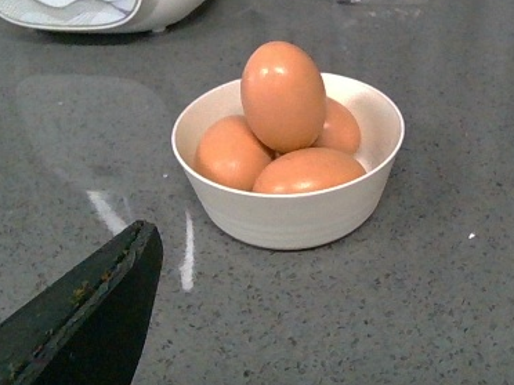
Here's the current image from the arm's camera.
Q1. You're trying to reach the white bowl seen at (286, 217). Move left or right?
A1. left

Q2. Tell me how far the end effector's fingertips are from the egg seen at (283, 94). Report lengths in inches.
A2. 6.6 in

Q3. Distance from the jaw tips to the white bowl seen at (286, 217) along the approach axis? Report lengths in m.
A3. 0.113 m

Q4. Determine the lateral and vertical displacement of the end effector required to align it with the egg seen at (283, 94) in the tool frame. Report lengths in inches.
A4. left: 1.2 in, then down: 2.1 in

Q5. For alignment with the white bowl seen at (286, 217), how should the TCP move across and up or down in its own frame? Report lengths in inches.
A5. left: 1.1 in, then down: 3.7 in

